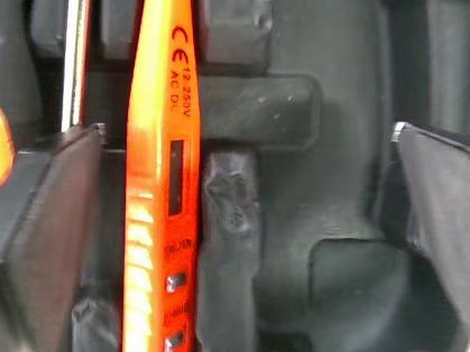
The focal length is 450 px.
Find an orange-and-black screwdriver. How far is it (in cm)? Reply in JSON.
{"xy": [164, 111], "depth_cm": 9.3}
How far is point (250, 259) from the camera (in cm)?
10.0
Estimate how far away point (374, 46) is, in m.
0.117
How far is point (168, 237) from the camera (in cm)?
9.4
